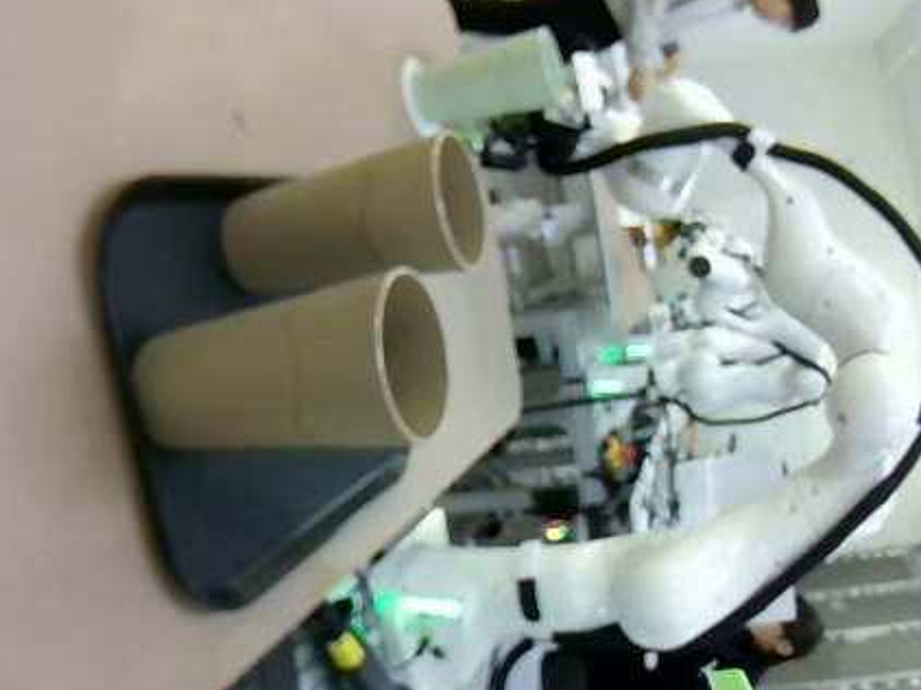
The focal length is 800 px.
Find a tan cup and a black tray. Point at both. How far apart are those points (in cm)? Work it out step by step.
Tan cup: at (407, 204), depth: about 43.5 cm
Black tray: at (236, 514), depth: about 49.5 cm
Gap across the image: about 21.1 cm
Depth gap = 49.5 - 43.5 = 6.0 cm
Distance = sqrt(gap across the image^2 + depth gap^2) = sqrt(21.1^2 + 6.0^2) = 21.9 cm
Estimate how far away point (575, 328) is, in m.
2.43
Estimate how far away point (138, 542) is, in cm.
41.4
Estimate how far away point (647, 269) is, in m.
2.67
